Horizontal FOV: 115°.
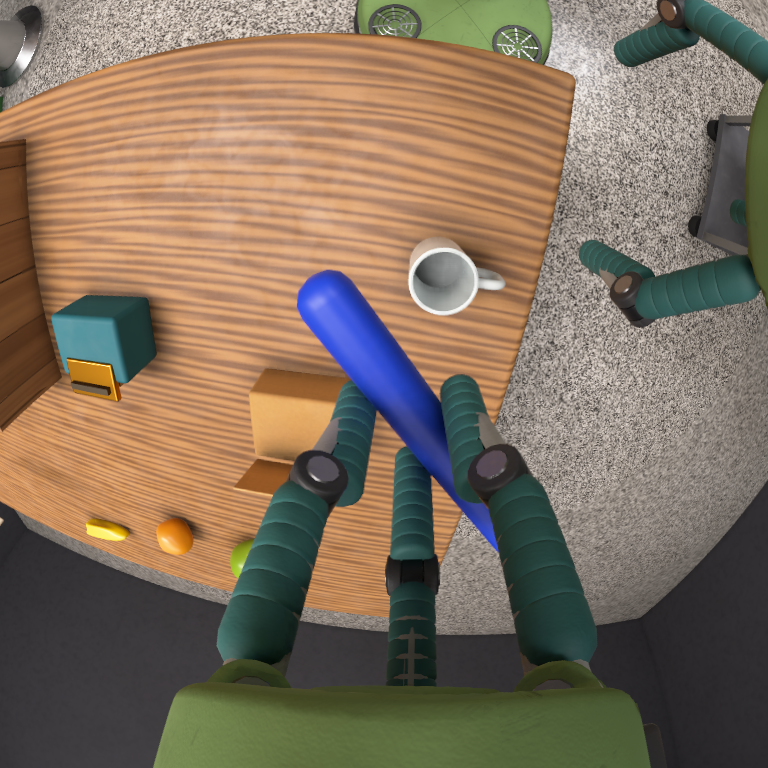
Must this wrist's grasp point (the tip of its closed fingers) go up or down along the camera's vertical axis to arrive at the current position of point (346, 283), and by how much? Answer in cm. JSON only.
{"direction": "up", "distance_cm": 4.5}

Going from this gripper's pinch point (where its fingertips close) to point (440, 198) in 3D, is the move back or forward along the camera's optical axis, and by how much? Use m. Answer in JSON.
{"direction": "forward", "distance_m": 0.269}

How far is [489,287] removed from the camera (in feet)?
1.227

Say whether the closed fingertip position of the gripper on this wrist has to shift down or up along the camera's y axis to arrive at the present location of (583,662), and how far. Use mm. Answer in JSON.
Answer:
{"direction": "down", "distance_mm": 26}

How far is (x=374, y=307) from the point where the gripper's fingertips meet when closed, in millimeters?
362

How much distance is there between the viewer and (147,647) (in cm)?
221.2

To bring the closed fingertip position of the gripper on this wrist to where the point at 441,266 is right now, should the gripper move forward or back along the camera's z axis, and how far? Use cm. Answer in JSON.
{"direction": "forward", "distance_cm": 30.5}

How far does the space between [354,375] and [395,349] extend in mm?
14

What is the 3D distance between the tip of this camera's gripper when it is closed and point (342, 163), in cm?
37.2

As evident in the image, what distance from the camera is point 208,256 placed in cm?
44.2

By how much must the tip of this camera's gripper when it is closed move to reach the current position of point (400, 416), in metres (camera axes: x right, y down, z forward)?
(-0.004, -0.008, -0.011)

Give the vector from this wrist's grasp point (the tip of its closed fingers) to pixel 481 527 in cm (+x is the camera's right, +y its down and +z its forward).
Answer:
(3.1, 4.1, 1.8)

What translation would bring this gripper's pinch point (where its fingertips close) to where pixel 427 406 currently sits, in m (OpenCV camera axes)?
(0.005, -0.011, -0.010)

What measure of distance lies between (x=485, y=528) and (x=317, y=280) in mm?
115

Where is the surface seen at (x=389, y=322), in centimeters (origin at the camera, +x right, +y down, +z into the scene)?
(0.7, -7.8, 48.1)

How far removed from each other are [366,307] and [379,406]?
0.101 ft

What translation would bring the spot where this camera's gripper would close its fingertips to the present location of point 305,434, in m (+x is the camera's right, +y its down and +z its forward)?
(-0.112, 0.049, 0.365)

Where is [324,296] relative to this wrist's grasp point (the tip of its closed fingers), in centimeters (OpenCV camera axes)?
(-2.5, -4.1, -2.9)

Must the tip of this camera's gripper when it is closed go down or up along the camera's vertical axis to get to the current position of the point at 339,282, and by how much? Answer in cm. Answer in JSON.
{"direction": "up", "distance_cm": 4.5}

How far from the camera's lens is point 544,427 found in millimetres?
1585
